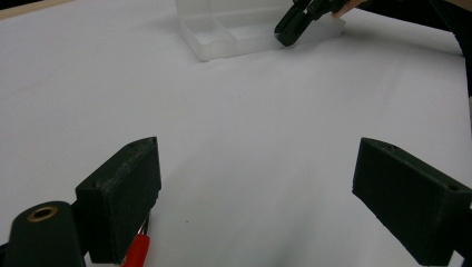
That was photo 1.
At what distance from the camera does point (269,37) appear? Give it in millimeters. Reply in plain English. Looking through the camera, point (269,37) is about 289 mm away.
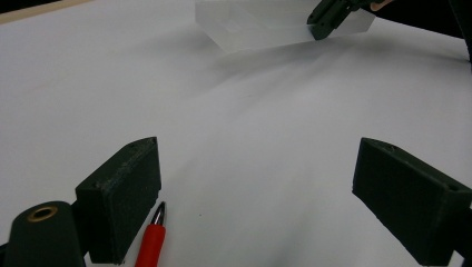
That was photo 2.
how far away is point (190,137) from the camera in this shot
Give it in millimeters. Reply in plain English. The image puts point (190,137) at a depth of 199 mm.
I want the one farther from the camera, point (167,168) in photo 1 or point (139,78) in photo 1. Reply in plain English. Looking at point (167,168) in photo 1 and point (139,78) in photo 1, the one further back is point (139,78) in photo 1.
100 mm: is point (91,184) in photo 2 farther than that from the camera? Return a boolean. False
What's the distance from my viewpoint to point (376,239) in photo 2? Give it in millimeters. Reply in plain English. From where the picture was taken, point (376,239) in photo 2 is about 153 mm away.
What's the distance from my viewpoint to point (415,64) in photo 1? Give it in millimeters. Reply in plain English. Along the camera's viewing axis, point (415,64) in photo 1 is 301 mm out.
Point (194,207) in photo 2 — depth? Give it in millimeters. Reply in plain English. The z-distance from the camera to point (194,207) in photo 2 is 158 mm.
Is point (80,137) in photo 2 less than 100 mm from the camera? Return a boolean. False
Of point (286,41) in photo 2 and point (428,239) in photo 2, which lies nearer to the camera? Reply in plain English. Looking at point (286,41) in photo 2 and point (428,239) in photo 2, what sits nearer the lens is point (428,239) in photo 2.
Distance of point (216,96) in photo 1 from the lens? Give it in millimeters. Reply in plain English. Relative to the camera, point (216,96) in photo 1 sits at a depth of 232 mm.
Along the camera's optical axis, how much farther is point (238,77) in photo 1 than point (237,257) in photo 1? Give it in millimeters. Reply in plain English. Along the optical axis, point (238,77) in photo 1 is offset behind point (237,257) in photo 1 by 119 mm.
